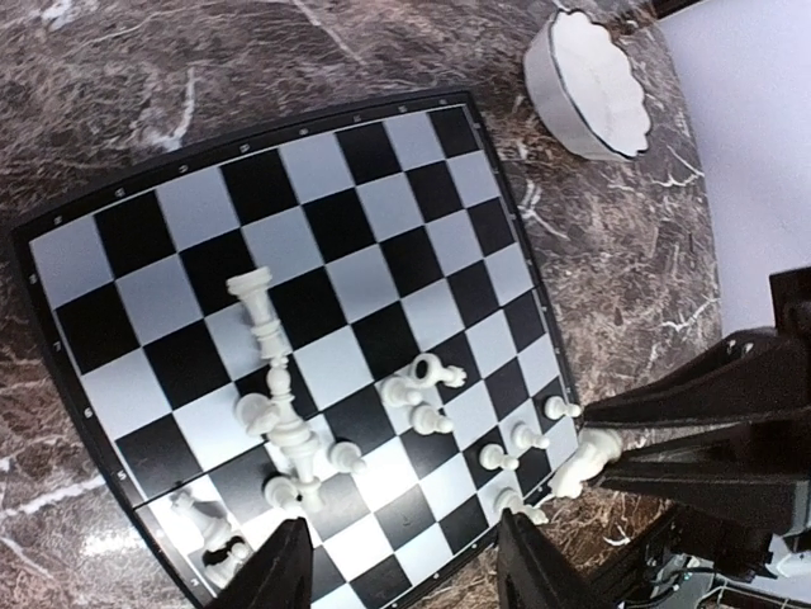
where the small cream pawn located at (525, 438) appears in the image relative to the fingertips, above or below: above
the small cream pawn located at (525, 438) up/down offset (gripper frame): down by 0.09 m
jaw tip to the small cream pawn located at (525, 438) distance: 0.18 m
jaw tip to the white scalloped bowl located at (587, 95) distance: 0.39 m
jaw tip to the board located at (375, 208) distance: 0.17 m
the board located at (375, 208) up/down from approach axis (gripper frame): up by 0.04 m
